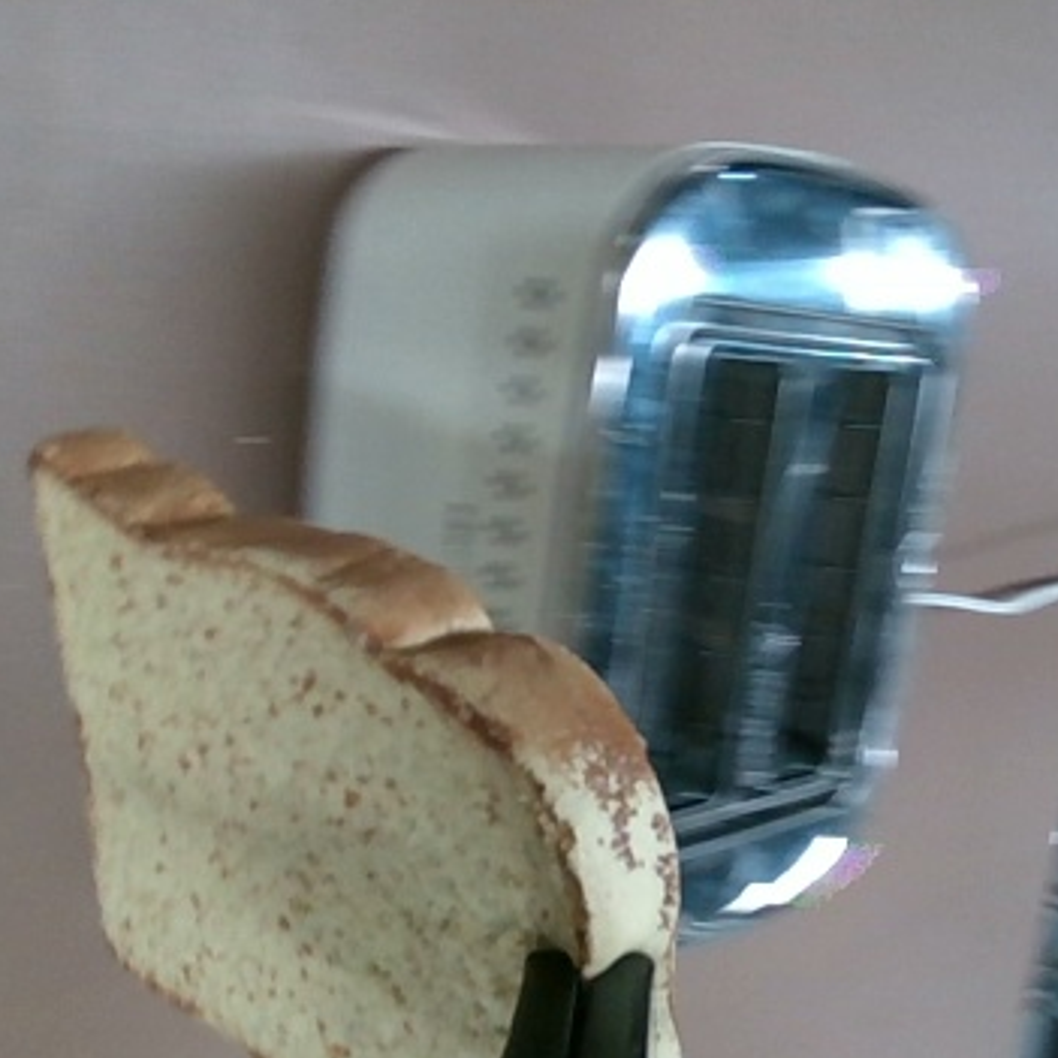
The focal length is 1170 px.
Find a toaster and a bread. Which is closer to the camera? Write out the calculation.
Toaster: at (752, 522), depth ≈ 34.5 cm
Bread: at (327, 800), depth ≈ 17.2 cm
Comparison: 17.2 < 34.5
Answer: bread
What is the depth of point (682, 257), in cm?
29.7
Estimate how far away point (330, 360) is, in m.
0.415
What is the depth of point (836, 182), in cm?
32.7
